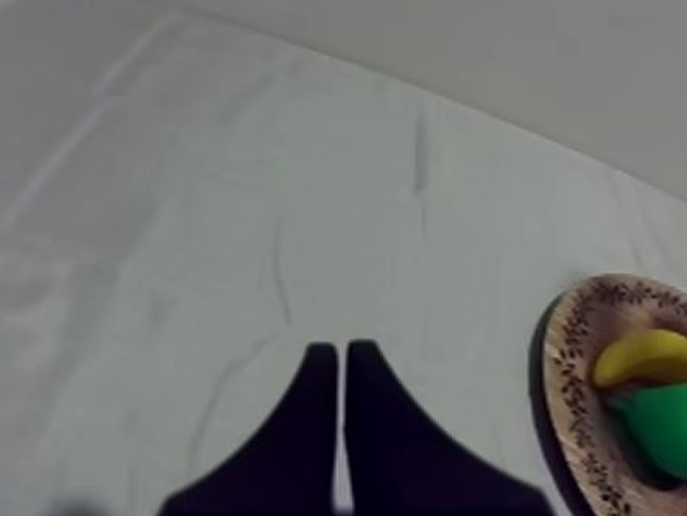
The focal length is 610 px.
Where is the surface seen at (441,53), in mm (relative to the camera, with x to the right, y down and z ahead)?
(109, -226, 636)

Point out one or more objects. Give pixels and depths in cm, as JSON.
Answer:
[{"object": "banana", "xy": [653, 357], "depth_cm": 37.9}, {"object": "board", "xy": [575, 364], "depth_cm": 39.9}]

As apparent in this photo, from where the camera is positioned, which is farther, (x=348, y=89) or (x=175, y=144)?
(x=348, y=89)

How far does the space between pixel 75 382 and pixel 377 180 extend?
0.993 feet

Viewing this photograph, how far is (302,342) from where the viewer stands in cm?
36.3

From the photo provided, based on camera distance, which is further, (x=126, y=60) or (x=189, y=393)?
(x=126, y=60)

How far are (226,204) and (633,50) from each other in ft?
1.558

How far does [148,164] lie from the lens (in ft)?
1.465

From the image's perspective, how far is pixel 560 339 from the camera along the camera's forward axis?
40.8cm

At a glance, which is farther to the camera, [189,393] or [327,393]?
[189,393]

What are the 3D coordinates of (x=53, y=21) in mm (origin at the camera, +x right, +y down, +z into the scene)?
(-316, -259, 567)

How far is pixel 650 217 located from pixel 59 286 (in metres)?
0.596

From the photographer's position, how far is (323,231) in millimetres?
444

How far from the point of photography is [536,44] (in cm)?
60.7

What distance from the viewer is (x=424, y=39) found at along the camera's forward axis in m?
0.630

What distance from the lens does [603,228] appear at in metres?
0.569

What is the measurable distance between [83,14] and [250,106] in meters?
0.249

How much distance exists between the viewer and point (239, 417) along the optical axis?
0.317m
